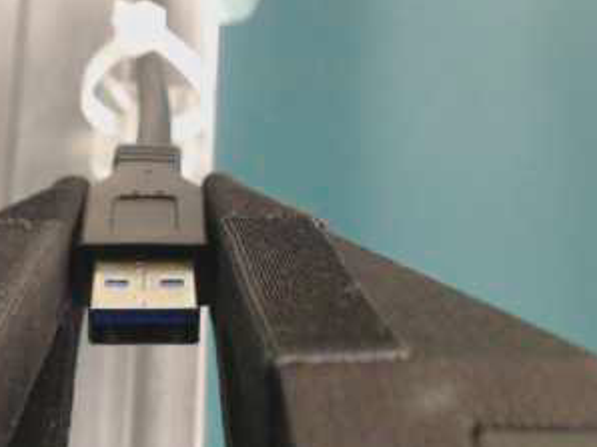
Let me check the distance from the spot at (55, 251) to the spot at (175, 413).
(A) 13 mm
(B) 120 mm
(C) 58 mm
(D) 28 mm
(B) 120 mm
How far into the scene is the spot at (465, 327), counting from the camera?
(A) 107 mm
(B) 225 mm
(A) 107 mm
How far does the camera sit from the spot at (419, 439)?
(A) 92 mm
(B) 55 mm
(A) 92 mm
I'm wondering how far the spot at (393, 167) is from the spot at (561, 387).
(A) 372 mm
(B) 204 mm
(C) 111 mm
(B) 204 mm
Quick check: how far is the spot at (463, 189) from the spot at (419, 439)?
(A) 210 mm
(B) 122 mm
(A) 210 mm
